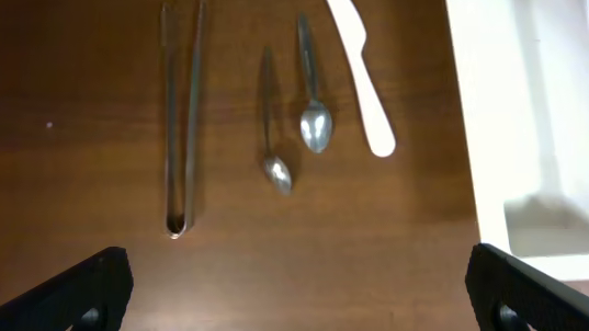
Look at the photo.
Which direction, left or right, aligns the end effector with the white plastic knife at 346,13?
right
how far do the fingers have to go forward to get to the white plastic knife at 346,13
In m, please.
~0.27 metres
Operator check: the spoon at 316,117 left or right of TCP?
right
What advance is still needed to bring the fingertips level with the spoon at 316,117? In m, please.
~0.22 metres
